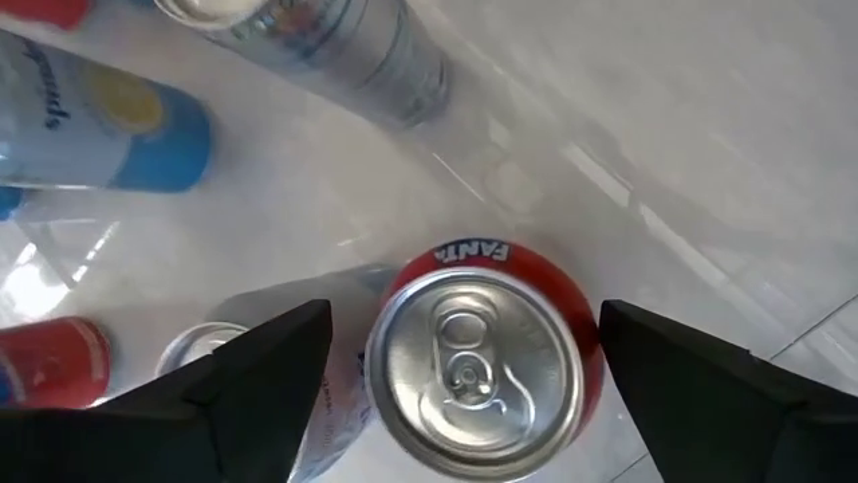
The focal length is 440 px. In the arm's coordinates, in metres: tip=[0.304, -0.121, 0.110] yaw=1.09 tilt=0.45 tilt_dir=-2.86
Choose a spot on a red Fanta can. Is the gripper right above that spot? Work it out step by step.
Red Fanta can: pixel (477, 356)
Where the gripper would land: (472, 320)
Offset right in the image ≈ 0.002 m
Offset up in the image ≈ -0.009 m
Image right, in the arm's axes = (cos(yaw), sin(yaw)) = (cos(1.09), sin(1.09)) = (0.462, 0.887)
Image up, in the arm's axes = (-sin(yaw), cos(yaw)) = (-0.887, 0.462)
Move = offset right × image right + offset up × image up = 0.002 × (0.462, 0.887) + (-0.009) × (-0.887, 0.462) = (0.009, -0.002) m
Goal = tip + move = (0.304, -0.121) + (0.009, -0.002) = (0.313, -0.123) m
Distance to move = √(0.009² + (-0.002)²) = 0.009 m
Lined up (within 0.02 m)? 0.009 < 0.02, so yes
